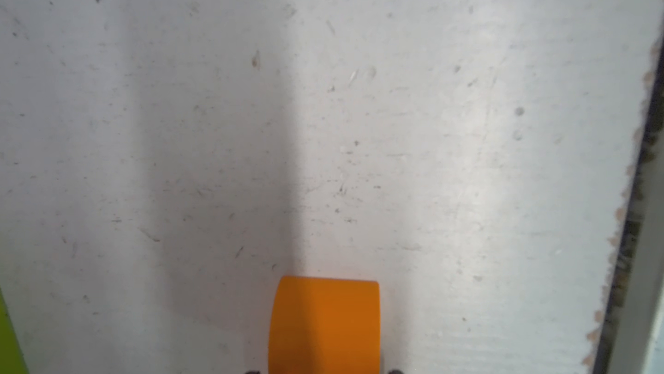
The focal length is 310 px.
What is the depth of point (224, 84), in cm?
8.6
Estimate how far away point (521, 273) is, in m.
0.089
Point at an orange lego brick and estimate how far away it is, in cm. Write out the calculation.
Position in the image: (324, 336)
Opposite edges: (268, 367), (379, 367)
Size in pixels = 379 - 268 = 111 px
Real size ≈ 2.9 cm
Distance = focal length * real size / size in pixels = 310 * 2.9 / 111 = 8.1 cm
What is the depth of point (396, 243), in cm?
9.2
